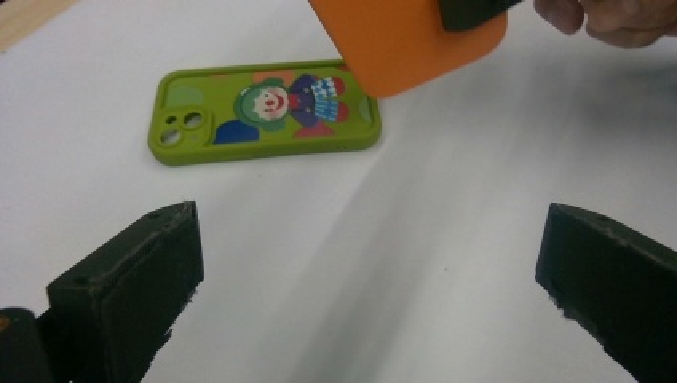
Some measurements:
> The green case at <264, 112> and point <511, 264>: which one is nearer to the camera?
point <511, 264>
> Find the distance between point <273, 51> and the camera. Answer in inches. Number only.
10.8
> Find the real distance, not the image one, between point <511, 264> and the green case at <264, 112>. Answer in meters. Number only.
0.180
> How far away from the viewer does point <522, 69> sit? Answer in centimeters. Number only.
26.9
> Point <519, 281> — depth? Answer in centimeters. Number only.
19.3
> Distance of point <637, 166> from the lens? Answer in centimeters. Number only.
22.9
